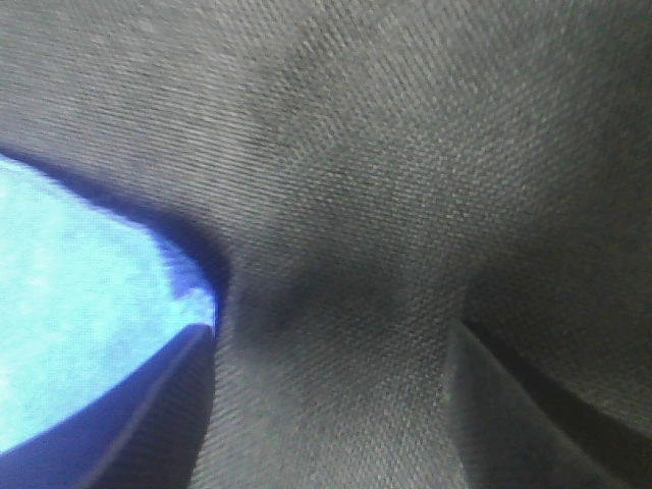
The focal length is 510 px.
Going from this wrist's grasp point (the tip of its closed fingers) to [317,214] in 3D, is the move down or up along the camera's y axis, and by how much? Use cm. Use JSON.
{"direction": "up", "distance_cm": 3.4}

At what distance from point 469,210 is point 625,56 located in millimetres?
44

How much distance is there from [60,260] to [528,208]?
119 millimetres

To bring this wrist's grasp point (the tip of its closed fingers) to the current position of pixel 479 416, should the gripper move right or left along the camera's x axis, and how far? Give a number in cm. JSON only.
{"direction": "right", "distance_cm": 2.9}

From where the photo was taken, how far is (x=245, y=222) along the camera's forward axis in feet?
0.419

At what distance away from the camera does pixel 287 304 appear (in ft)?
0.421

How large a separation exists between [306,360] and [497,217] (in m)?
0.058

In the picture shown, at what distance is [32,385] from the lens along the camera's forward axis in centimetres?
14.5

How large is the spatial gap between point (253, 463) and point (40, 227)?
0.084 meters

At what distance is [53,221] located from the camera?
136 millimetres

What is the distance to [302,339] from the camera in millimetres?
129

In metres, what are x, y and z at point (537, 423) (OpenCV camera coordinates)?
(0.032, 0.029, 0.077)

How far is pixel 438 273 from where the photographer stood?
120mm

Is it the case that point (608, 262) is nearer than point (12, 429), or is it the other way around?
point (608, 262)

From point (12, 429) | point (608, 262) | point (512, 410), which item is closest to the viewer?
point (512, 410)

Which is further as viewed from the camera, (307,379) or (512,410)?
(307,379)

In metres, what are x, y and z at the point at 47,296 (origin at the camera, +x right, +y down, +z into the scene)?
(-0.076, 0.019, 0.140)

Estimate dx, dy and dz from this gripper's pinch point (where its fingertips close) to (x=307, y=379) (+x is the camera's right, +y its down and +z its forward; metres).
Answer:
(-0.005, 0.008, 0.009)

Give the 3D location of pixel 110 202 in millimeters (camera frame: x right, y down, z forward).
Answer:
(-56, -6, 133)

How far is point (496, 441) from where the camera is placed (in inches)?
3.58

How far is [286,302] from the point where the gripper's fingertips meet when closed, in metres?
0.018

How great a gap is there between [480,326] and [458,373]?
1.1cm

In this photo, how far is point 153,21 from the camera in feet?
0.408

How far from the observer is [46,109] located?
13.3 cm

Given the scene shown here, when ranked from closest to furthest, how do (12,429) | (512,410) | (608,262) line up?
(512,410)
(608,262)
(12,429)

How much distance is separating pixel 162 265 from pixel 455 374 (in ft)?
0.252
